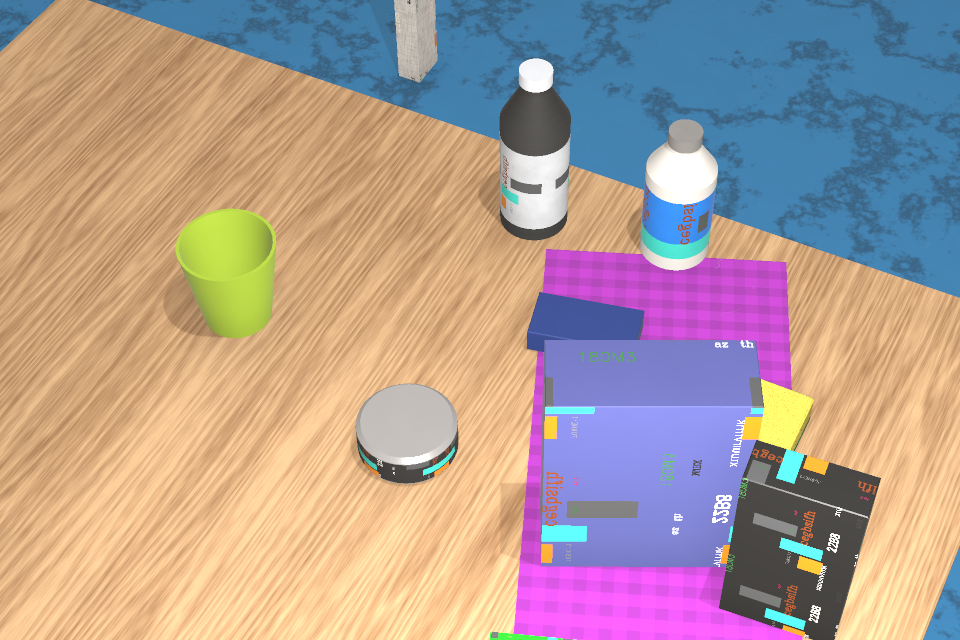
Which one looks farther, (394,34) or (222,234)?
(394,34)

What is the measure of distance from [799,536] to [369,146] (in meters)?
0.66

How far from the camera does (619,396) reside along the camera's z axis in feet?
3.93

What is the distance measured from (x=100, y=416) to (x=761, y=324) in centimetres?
58.6

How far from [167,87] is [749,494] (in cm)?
82.4

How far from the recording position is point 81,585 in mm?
1344

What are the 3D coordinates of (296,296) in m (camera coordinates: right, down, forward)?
(-0.167, -0.021, 1.544)

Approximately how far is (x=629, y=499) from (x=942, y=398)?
13.54 inches

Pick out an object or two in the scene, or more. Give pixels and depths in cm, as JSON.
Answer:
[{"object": "box", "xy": [581, 321], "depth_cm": 148.6}, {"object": "bottle", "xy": [534, 155], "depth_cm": 150.5}]

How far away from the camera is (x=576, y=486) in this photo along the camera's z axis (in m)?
1.27

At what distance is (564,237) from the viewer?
5.213ft

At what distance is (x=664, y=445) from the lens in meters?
1.23

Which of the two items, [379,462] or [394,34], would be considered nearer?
[379,462]

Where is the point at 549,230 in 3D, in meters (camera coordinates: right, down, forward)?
(0.065, -0.084, 1.581)

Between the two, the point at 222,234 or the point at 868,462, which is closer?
the point at 868,462

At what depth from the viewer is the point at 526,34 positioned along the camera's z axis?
319.1 centimetres

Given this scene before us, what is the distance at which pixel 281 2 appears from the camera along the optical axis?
10.705 feet

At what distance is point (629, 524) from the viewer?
4.273 ft
